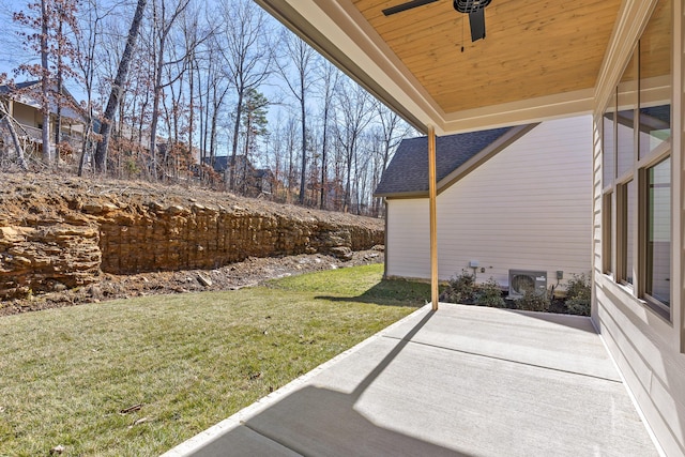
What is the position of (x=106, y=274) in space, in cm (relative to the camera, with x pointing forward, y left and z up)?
(666, 490, -96)

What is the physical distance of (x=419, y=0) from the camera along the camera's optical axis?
87.3 inches

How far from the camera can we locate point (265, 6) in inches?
79.7

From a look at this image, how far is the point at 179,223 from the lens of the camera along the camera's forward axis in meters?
8.20

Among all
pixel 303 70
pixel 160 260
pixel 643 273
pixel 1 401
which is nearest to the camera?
pixel 643 273

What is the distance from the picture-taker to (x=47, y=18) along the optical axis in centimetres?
826

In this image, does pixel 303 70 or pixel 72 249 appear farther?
pixel 303 70

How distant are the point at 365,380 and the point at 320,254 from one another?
10372 millimetres

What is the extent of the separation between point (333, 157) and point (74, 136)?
14.3 m

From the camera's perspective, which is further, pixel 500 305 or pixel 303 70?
pixel 303 70

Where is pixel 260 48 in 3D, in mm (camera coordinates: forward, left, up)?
(16594, 4232, 9295)

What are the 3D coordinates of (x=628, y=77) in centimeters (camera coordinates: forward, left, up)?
(245, -218, 115)

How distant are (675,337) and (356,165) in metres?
23.5

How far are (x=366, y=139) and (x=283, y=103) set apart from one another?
297 inches

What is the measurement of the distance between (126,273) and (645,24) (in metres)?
8.69

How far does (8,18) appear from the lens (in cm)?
899

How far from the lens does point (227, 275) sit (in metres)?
8.84

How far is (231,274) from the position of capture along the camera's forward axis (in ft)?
29.5

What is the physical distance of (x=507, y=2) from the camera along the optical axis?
2.43 m

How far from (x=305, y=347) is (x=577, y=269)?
6634 mm

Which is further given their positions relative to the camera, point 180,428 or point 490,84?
point 490,84

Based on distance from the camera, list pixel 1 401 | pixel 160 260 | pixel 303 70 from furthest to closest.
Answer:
1. pixel 303 70
2. pixel 160 260
3. pixel 1 401

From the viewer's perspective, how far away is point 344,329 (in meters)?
4.30
